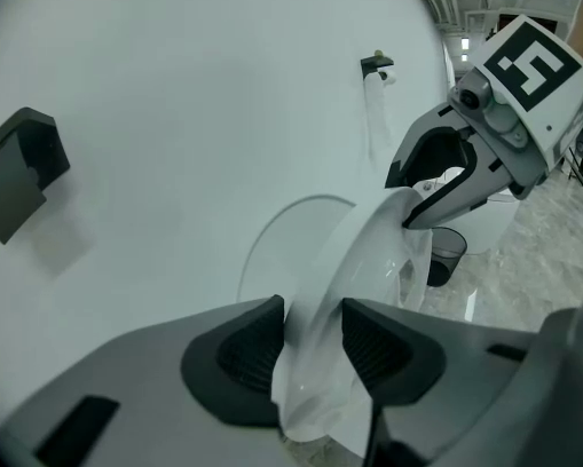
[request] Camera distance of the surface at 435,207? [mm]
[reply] ~109 millimeters.
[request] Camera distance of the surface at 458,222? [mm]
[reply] ~718 millimeters.
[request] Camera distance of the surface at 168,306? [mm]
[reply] ~374 millimeters.
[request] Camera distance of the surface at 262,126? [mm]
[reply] ~380 millimeters.
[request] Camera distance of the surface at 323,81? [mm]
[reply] ~431 millimeters.
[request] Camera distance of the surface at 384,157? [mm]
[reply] ~820 millimeters.
